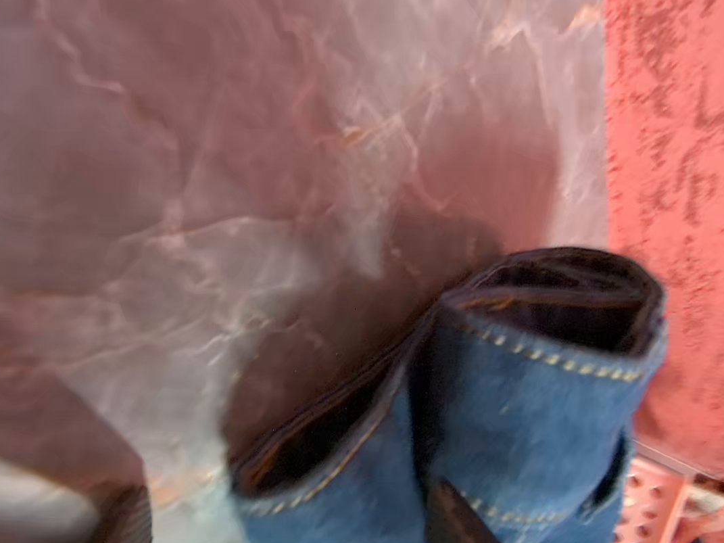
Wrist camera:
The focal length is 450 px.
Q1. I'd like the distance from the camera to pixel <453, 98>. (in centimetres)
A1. About 14.8cm

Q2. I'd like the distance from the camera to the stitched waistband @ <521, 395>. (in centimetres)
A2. About 11.0cm

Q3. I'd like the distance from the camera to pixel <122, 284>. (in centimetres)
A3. About 7.6cm

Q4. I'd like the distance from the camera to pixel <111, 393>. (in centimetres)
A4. About 8.0cm

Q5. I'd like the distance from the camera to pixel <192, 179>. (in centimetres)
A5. About 8.2cm

